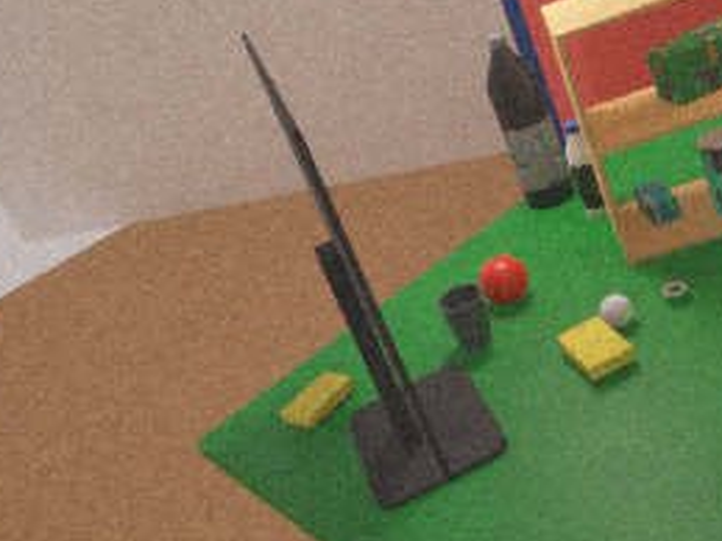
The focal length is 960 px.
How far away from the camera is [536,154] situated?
159.0 cm

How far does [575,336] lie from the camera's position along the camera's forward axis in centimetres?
122.5

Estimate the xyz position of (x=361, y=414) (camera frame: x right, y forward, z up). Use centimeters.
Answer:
(0.2, 130.5, -18.9)

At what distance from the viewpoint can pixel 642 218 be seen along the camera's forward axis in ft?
4.784

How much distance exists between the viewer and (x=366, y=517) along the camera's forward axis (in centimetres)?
113.6

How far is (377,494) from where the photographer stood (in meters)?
1.146

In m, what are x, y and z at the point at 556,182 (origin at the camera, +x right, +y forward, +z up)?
(0.335, 1.614, 0.150)

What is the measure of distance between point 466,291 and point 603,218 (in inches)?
12.44

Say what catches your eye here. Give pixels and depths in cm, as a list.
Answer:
- bottle (528, 126): 156.9 cm
- sponge (597, 349): 118.0 cm
- cup (466, 316): 131.1 cm

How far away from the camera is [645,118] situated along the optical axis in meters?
1.332

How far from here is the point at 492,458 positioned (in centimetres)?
112.6

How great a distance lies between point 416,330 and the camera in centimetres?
145.8
